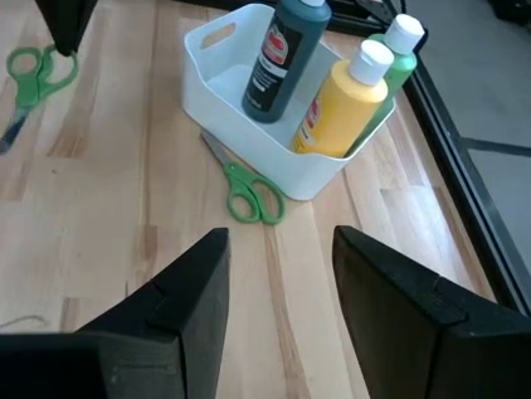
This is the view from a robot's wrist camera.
**Question:** Tell me the sideways offset of the white tray at (229,76) relative to the end effector. Roughly is fine. Spell it out.
**Answer:** four centimetres to the left

**Question:** How far ahead along the tool axis is the white tray at (229,76) from the TCP? Roughly is fine. Spell it out.
**Answer:** forty centimetres

